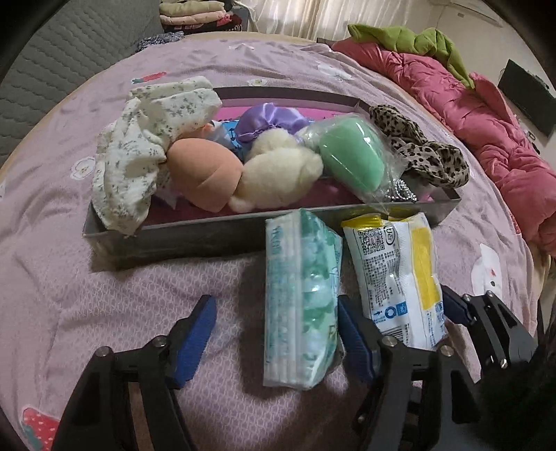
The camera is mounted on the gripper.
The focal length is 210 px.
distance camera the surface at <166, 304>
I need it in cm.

Around 10.4 cm

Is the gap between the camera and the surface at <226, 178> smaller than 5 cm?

No

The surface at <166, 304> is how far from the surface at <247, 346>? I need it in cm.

Around 5.0 cm

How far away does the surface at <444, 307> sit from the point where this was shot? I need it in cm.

Around 11.9 cm

